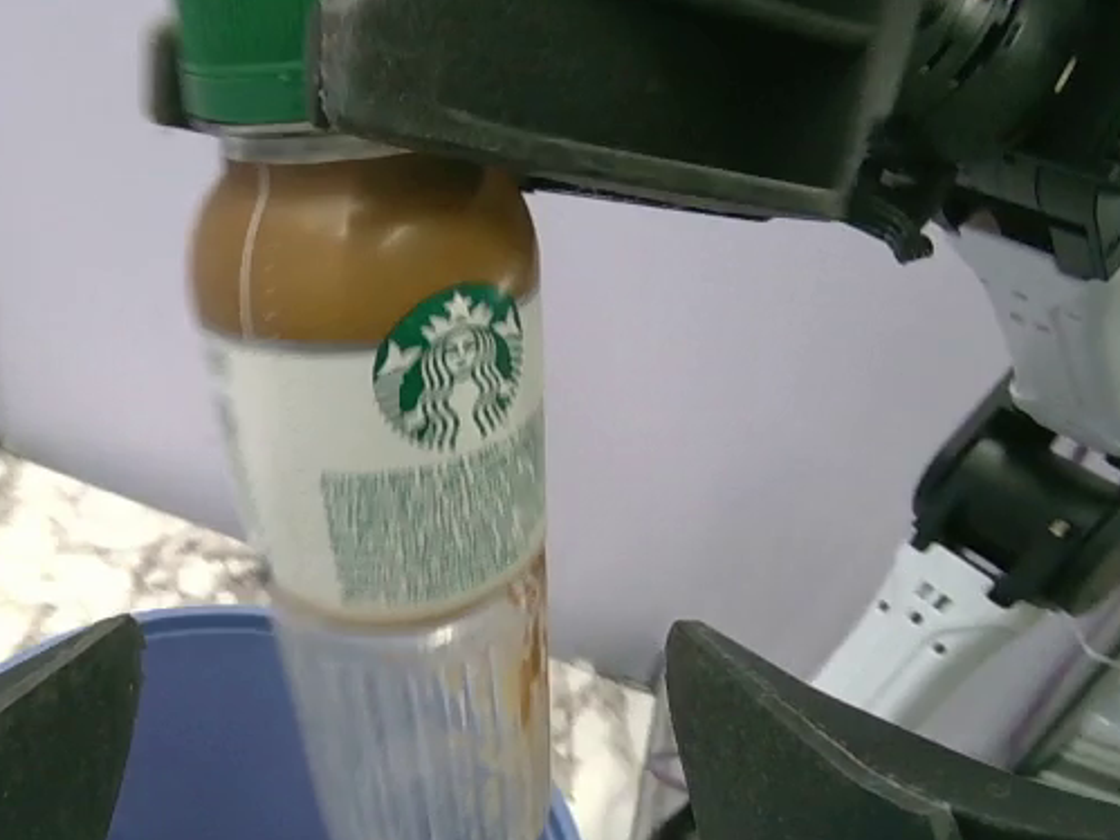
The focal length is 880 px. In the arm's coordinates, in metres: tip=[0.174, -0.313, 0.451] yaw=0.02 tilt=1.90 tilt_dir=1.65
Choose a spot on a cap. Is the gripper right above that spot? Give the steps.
Cap: at (243, 25)
Spot straight below the gripper: (403, 641)
Gap right in the image ≈ -0.032 m
Gap up in the image ≈ 0.001 m
Image right, in the arm's axes = (cos(yaw), sin(yaw)) = (cos(0.02), sin(0.02)) = (1.000, 0.020)
Image up, in the arm's axes = (-sin(yaw), cos(yaw)) = (-0.020, 1.000)
Move = gap right × image right + gap up × image up = -0.032 × (1.000, 0.020) + 0.001 × (-0.020, 1.000) = (-0.032, 0.000) m
New position = tip + move = (0.174, -0.313) + (-0.032, 0.000) = (0.142, -0.313) m
Length of the move = √((-0.032)² + 0.000²) = 0.032 m
Lined up (within 0.02 m)? 0.032 ≥ 0.02, so no
